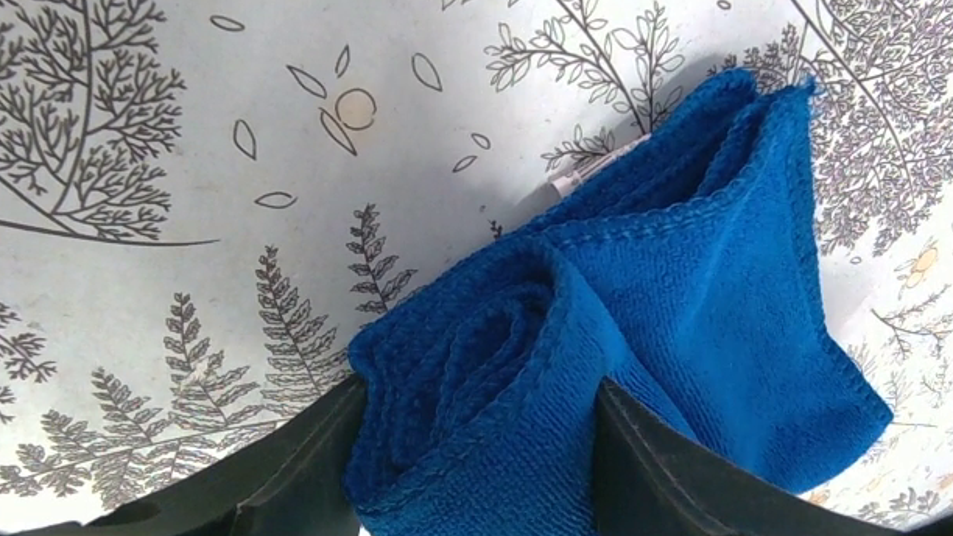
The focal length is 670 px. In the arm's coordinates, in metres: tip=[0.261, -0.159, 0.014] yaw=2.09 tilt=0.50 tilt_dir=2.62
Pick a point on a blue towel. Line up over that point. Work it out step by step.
Blue towel: at (650, 287)
Going straight down, the gripper lands at: (478, 388)
Offset right in the picture ≈ 0.038 m
Offset up in the picture ≈ 0.021 m
Picture right, in the arm's axes = (cos(yaw), sin(yaw)) = (cos(2.09), sin(2.09)) = (-0.496, 0.868)
Picture up, in the arm's axes = (-sin(yaw), cos(yaw)) = (-0.868, -0.496)
Move = offset right * picture right + offset up * picture up = 0.038 * (-0.496, 0.868) + 0.021 * (-0.868, -0.496) = (-0.037, 0.023) m
Target = tip + move = (0.261, -0.159) + (-0.037, 0.023) = (0.224, -0.136) m
Distance to move = sqrt((-0.037)^2 + 0.023^2) = 0.044 m
Lined up to begin with (within 0.02 m)? 0.044 >= 0.02, so no
